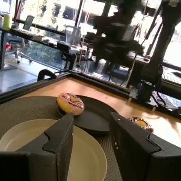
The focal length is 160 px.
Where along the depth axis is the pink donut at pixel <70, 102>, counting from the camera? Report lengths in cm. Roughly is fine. Maybe 44 cm.
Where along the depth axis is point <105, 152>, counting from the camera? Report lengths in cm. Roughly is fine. Maybe 36 cm.
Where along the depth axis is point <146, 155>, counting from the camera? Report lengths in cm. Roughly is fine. Maybe 6 cm.
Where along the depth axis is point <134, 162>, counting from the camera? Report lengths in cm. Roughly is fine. Maybe 7 cm.
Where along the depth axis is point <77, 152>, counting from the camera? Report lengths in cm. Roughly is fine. Maybe 33 cm.
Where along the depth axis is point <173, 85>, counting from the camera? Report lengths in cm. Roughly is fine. Maybe 101 cm.
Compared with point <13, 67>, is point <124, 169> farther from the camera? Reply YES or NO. NO
